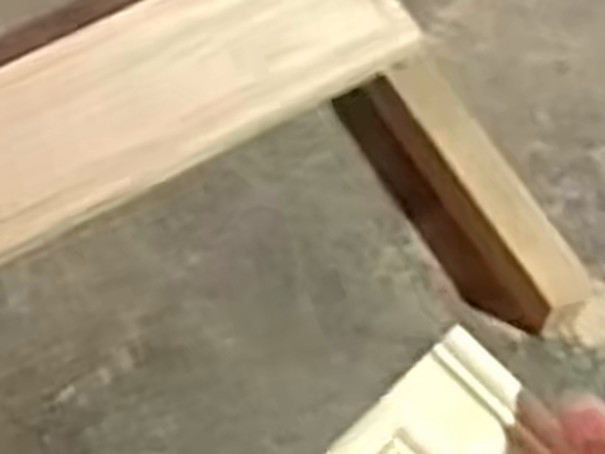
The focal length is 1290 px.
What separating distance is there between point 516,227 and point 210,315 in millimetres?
371

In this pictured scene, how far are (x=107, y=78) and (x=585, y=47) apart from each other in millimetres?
622

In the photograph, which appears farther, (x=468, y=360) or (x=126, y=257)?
(x=126, y=257)

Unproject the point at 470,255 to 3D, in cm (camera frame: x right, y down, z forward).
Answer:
(20.2, 3.4, 155.8)

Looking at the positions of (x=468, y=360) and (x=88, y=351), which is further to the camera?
(x=88, y=351)

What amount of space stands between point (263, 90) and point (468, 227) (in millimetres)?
290

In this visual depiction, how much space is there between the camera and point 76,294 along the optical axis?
1.534 meters

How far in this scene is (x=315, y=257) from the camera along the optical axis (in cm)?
155.3

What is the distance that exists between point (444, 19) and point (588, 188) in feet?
1.020

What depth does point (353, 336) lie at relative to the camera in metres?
1.518

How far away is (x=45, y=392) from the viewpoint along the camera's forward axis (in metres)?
1.486

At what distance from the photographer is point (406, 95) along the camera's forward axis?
5.037 ft

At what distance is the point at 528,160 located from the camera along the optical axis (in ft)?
5.292

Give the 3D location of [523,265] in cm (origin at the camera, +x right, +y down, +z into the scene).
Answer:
(25.2, 4.4, 147.7)

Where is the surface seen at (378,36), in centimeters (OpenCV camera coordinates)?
(9.2, -22.8, 153.1)

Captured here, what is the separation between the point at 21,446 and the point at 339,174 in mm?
492

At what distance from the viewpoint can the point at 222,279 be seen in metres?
1.543

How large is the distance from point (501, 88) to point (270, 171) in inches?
13.35

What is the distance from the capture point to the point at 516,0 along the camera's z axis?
169.9 cm

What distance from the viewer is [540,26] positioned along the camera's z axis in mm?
1690

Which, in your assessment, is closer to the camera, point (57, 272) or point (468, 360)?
point (468, 360)
